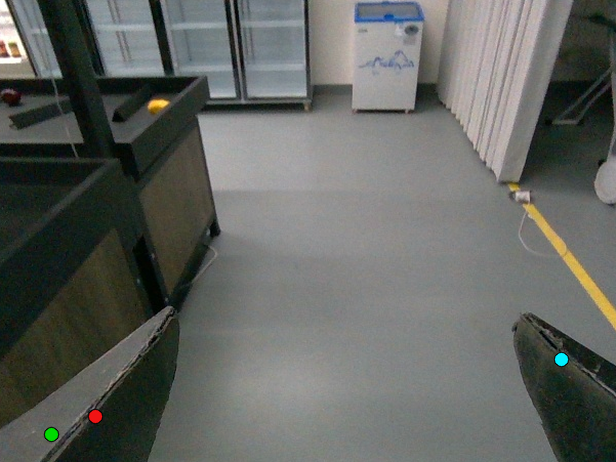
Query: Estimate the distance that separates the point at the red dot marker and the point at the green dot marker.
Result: 7 mm
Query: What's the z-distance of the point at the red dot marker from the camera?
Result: 67 mm
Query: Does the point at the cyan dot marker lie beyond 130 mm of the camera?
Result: no
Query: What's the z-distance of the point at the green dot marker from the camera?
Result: 61 mm
